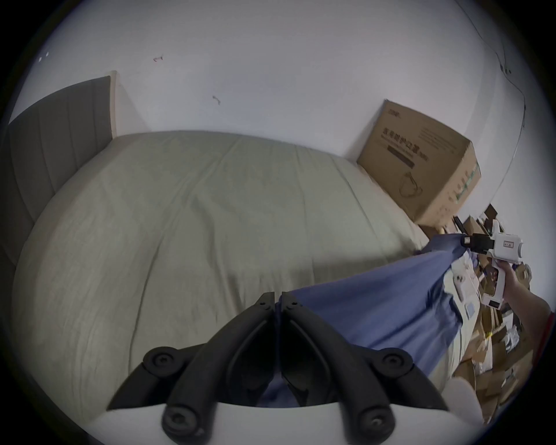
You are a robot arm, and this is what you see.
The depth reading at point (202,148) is 52.2 centimetres.
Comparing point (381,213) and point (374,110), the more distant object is point (374,110).
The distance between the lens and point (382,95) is 67.2 centimetres.
